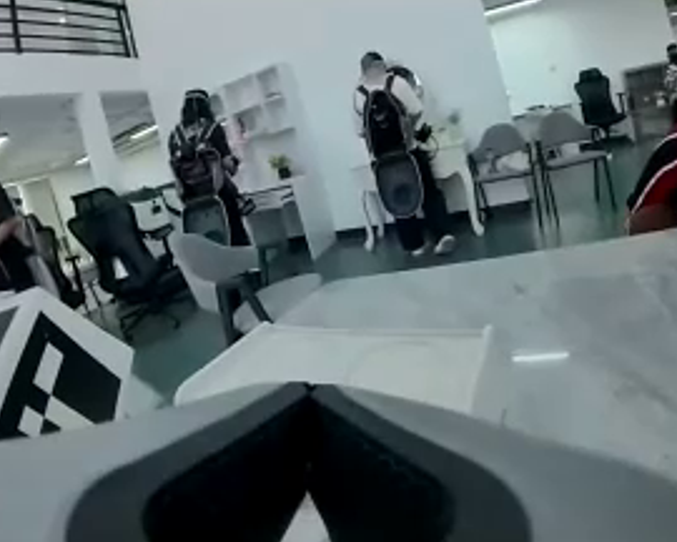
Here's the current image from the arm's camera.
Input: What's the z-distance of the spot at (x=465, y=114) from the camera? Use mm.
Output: 2980 millimetres, roughly.
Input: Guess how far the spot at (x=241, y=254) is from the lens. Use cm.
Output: 169.2 centimetres, roughly.
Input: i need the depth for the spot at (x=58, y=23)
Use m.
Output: It's about 3.105 metres away.
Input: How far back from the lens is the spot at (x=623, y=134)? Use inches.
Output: Approximately 177.8 inches.
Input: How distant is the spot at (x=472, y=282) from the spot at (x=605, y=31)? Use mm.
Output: Just about 5769 millimetres.
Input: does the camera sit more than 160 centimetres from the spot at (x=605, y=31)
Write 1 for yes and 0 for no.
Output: 1
